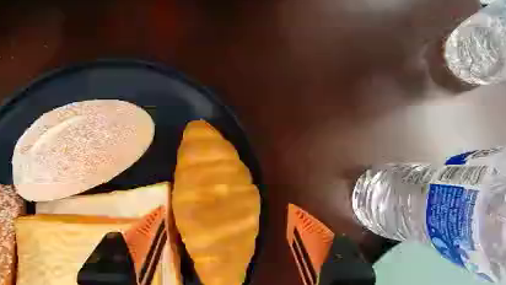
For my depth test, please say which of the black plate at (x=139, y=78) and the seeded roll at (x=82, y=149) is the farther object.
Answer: The black plate.
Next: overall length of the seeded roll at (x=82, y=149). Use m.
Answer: 0.105 meters.
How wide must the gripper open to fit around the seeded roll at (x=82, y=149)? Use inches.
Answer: 2.4 inches.
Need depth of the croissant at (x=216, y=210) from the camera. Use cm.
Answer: 21.1 centimeters.
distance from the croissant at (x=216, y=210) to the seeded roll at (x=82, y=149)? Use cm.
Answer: 10.4 centimeters.
